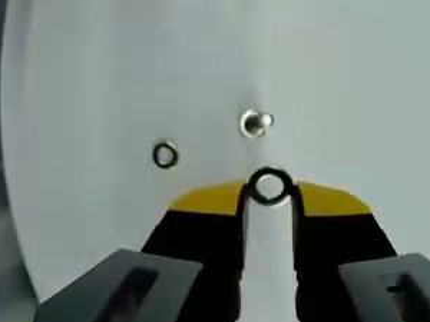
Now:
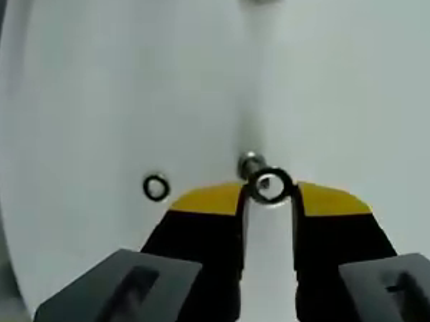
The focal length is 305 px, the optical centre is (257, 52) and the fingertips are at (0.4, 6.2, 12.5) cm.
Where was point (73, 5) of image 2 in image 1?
out of view
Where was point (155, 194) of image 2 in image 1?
[164, 162]
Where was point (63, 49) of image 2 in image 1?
[67, 37]
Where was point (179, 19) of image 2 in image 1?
out of view
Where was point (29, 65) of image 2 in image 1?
[33, 56]
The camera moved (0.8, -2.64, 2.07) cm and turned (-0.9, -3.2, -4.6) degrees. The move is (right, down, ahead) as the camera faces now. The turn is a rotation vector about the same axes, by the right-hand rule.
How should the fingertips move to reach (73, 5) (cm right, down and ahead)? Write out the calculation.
Same point in image 1: out of view, so can't triangulate
Estimated depth ≈ 20.9 cm
Right of the camera ≈ -14.7 cm
Down from the camera ≈ -3.8 cm
Offset = (right, down, depth) − fingertips = (-14.7, -3.8, 20.9) − (0.4, 6.2, 12.5) = (-15.1, -10.0, 8.4) cm
Would closing now pinch that exact spot? no
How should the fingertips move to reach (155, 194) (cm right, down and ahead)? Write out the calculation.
Same point in image 1: (164, 162)
Lens distortion: too large to triangulate
Estimated depth ≈ 18.1 cm
Right of the camera ≈ -6.9 cm
Down from the camera ≈ 9.6 cm
Offset = (right, down, depth) − fingertips = (-6.9, 9.6, 18.1) − (0.4, 6.2, 12.5) = (-7.3, 3.4, 5.6) cm
Would closing now pinch that exact spot? no
